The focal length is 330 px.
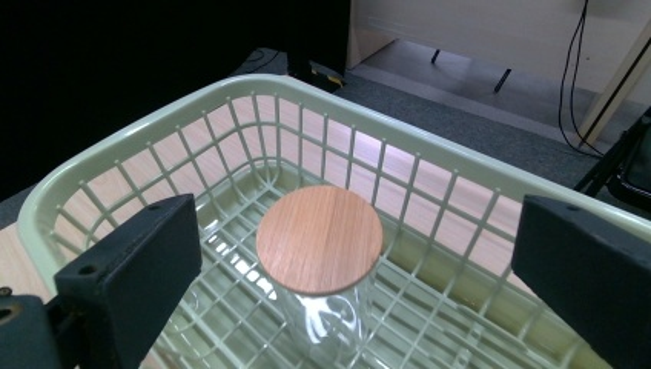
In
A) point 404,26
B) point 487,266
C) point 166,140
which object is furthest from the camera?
point 404,26

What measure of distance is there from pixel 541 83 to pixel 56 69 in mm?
2132

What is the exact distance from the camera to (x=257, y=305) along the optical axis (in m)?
0.285

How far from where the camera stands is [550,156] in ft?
4.487

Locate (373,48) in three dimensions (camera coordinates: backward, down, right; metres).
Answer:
(-2.055, -0.836, 0.302)

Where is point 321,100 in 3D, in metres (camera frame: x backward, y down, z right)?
(-0.289, -0.072, -0.003)

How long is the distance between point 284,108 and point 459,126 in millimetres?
1216

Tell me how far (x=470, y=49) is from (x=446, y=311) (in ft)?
4.928

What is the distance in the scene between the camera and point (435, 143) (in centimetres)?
23.9

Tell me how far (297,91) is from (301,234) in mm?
168

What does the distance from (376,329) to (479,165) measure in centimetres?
14.8

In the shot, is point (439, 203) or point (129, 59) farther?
point (129, 59)

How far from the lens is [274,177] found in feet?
1.255

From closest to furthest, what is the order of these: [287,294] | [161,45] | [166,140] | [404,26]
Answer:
1. [287,294]
2. [166,140]
3. [161,45]
4. [404,26]

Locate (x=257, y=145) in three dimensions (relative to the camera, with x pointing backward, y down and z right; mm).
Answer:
(-481, -56, -97)

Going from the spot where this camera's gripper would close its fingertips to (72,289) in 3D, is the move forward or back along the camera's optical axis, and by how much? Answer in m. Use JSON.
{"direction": "back", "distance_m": 0.056}

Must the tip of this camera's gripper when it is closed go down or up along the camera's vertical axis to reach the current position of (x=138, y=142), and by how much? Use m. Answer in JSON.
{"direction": "up", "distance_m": 0.040}

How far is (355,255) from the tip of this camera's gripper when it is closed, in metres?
0.061

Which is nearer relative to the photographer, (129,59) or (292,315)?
(292,315)

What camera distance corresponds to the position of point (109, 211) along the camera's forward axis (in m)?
0.268

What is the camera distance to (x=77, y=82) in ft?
3.861

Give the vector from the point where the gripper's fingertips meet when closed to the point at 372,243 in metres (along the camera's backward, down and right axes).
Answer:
(-0.058, 0.024, 0.015)

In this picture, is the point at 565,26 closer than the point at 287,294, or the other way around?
the point at 287,294

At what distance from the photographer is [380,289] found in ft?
0.938

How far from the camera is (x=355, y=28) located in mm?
1822

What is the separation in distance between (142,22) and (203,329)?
1.378 m

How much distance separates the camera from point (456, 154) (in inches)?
9.08
